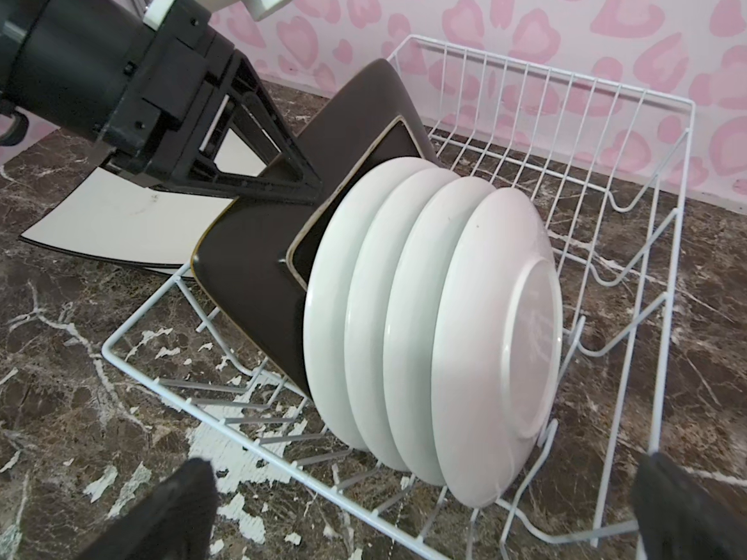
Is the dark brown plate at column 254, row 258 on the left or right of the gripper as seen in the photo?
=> left
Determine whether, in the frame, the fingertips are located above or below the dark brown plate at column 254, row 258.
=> below
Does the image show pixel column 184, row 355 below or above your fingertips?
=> above
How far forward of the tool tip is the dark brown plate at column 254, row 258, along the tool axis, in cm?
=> 13.0
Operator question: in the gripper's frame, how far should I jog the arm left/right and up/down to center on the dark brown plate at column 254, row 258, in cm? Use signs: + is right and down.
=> (-8.4, 2.2)
